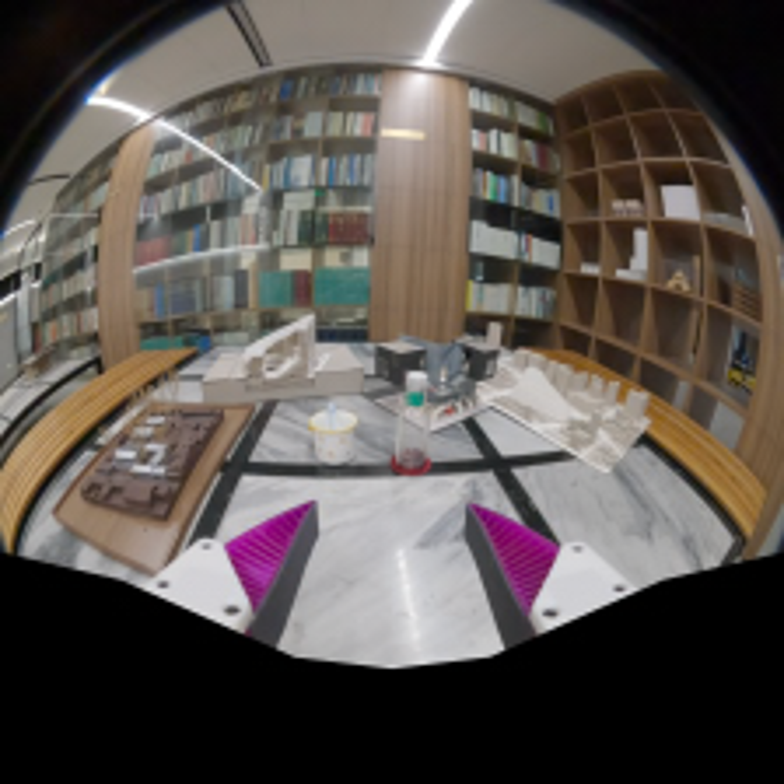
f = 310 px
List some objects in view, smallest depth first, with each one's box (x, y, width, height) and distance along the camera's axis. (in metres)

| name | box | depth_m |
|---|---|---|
| clear plastic bottle | [392, 371, 38, 101] | 0.581 |
| white plastic cup | [308, 410, 49, 56] | 0.610 |
| white architectural model | [480, 350, 171, 122] | 0.936 |
| white architectural model | [203, 315, 161, 91] | 0.968 |

